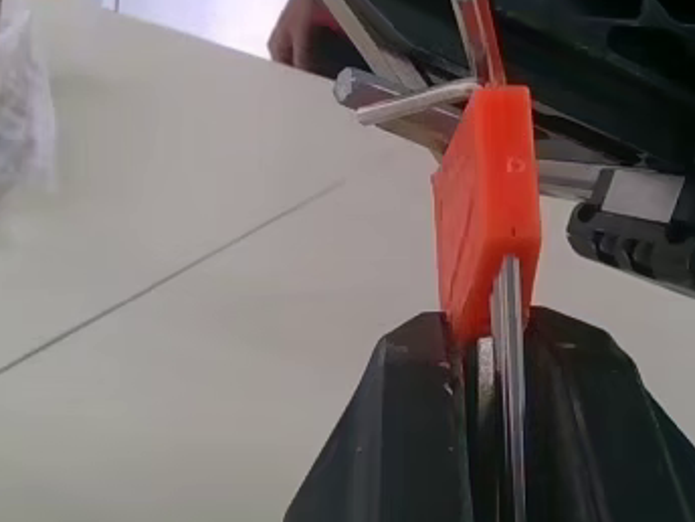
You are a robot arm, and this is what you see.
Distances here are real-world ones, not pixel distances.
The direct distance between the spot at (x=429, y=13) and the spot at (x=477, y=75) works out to 9 mm.
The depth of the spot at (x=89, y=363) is 267 mm.
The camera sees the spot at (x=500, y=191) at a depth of 78 mm.
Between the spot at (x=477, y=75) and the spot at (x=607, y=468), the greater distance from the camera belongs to the spot at (x=477, y=75).
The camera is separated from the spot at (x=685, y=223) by 101 mm.
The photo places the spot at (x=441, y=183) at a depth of 96 mm.
